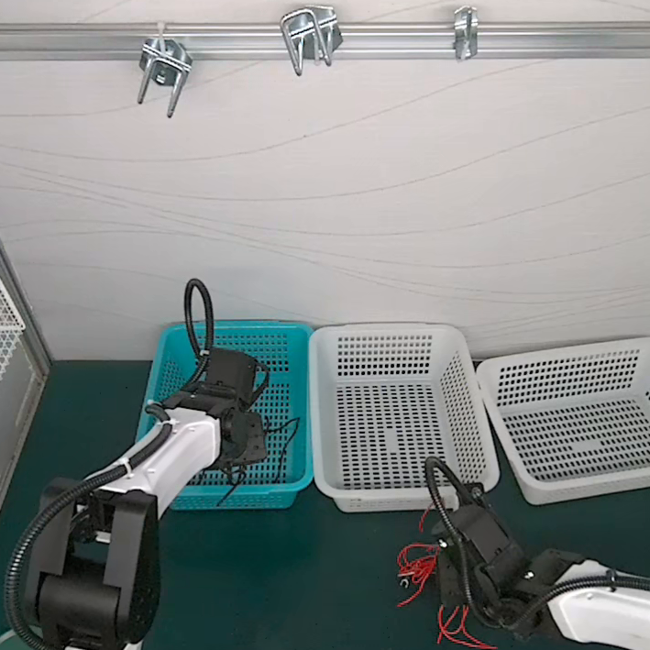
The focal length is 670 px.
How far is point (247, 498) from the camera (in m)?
0.918
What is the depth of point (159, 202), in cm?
104.4
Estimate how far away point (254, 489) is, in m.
0.923
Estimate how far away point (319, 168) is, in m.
0.948
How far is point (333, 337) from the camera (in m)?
1.151
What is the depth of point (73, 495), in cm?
52.7
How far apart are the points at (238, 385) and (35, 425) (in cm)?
51.8
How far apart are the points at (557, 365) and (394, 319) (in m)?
0.302
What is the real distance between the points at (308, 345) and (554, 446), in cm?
43.0
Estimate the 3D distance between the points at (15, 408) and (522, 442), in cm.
88.0
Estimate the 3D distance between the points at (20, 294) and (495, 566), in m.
0.910
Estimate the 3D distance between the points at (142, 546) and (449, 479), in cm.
38.9
